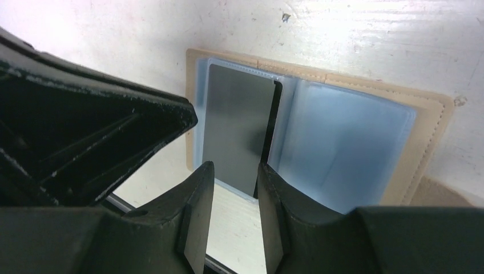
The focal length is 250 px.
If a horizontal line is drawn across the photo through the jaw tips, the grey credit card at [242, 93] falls above it.
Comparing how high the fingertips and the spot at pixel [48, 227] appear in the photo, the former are higher.
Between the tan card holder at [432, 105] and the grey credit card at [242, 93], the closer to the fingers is the grey credit card.
